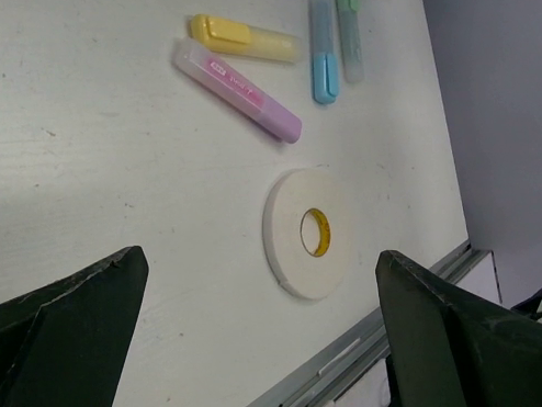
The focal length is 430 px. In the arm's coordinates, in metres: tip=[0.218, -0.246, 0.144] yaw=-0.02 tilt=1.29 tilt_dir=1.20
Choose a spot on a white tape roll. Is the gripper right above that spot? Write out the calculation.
White tape roll: pixel (308, 191)
Going straight down, the gripper lands at: (87, 277)
Offset right in the image ≈ 0.177 m
Offset up in the image ≈ 0.085 m
Image right, in the arm's axes = (cos(yaw), sin(yaw)) = (cos(-0.02), sin(-0.02)) = (1.000, -0.020)
Image up, in the arm's axes = (-sin(yaw), cos(yaw)) = (0.020, 1.000)
Move = offset right · image right + offset up · image up = 0.177 · (1.000, -0.020) + 0.085 · (0.020, 1.000) = (0.179, 0.081) m
New position = tip + move = (0.218, -0.246) + (0.179, 0.081) = (0.397, -0.165) m
Length of the move = √(0.179² + 0.081²) = 0.196 m
Lined up (within 0.02 m)? 0.196 ≥ 0.02, so no
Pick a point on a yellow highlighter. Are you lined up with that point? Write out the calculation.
Yellow highlighter: pixel (223, 35)
Going straight down, the gripper lands at: (87, 277)
Offset right in the image ≈ 0.066 m
Offset up in the image ≈ 0.171 m
Image right, in the arm's axes = (cos(yaw), sin(yaw)) = (cos(-0.02), sin(-0.02)) = (1.000, -0.020)
Image up, in the arm's axes = (-sin(yaw), cos(yaw)) = (0.020, 1.000)
Move = offset right · image right + offset up · image up = 0.066 · (1.000, -0.020) + 0.171 · (0.020, 1.000) = (0.069, 0.170) m
New position = tip + move = (0.218, -0.246) + (0.069, 0.170) = (0.287, -0.076) m
Length of the move = √(0.069² + 0.170²) = 0.183 m
Lined up (within 0.02 m)? 0.183 ≥ 0.02, so no
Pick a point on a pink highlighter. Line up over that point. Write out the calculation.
Pink highlighter: pixel (193, 59)
Going straight down, the gripper lands at: (87, 277)
Offset right in the image ≈ 0.047 m
Offset up in the image ≈ 0.146 m
Image right, in the arm's axes = (cos(yaw), sin(yaw)) = (cos(-0.02), sin(-0.02)) = (1.000, -0.020)
Image up, in the arm's axes = (-sin(yaw), cos(yaw)) = (0.020, 1.000)
Move = offset right · image right + offset up · image up = 0.047 · (1.000, -0.020) + 0.146 · (0.020, 1.000) = (0.050, 0.145) m
New position = tip + move = (0.218, -0.246) + (0.050, 0.145) = (0.268, -0.101) m
Length of the move = √(0.050² + 0.145²) = 0.153 m
Lined up already (within 0.02 m)? 0.153 ≥ 0.02, so no
